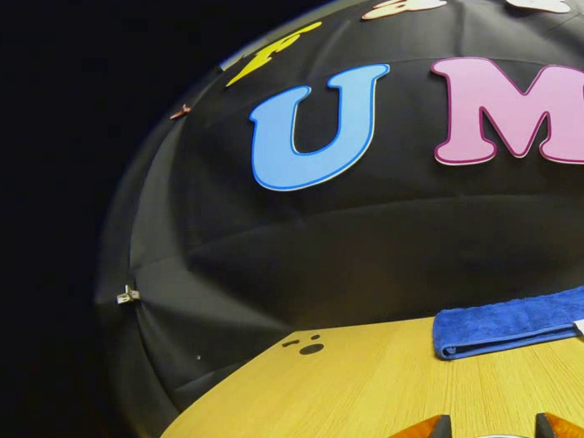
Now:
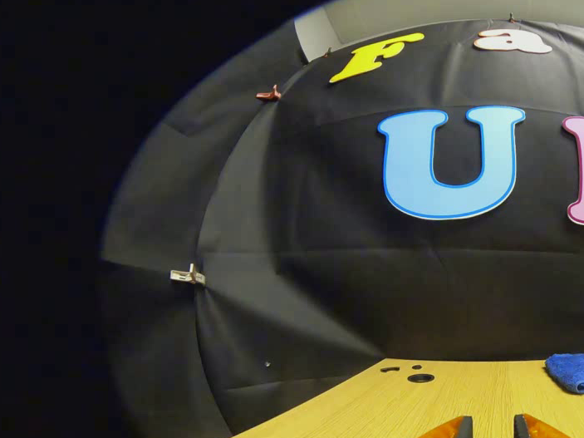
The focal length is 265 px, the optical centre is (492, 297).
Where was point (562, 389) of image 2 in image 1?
[434, 354]
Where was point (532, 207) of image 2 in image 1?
[397, 157]
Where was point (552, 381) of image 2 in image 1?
[431, 344]
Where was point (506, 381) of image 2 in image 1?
[386, 345]
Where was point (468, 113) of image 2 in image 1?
[330, 80]
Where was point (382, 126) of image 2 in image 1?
[253, 114]
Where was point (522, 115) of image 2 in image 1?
[386, 69]
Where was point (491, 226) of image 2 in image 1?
[354, 184]
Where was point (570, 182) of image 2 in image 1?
[438, 124]
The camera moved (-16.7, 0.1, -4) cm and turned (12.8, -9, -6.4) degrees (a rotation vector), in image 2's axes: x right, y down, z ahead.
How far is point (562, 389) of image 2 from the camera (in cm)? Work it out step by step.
In image 1: (434, 354)
Lens distortion: too large to triangulate
Estimated depth ≈ 43.0 cm
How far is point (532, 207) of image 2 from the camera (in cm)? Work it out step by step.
In image 1: (397, 157)
Lens distortion: too large to triangulate
Estimated depth ≈ 52.3 cm
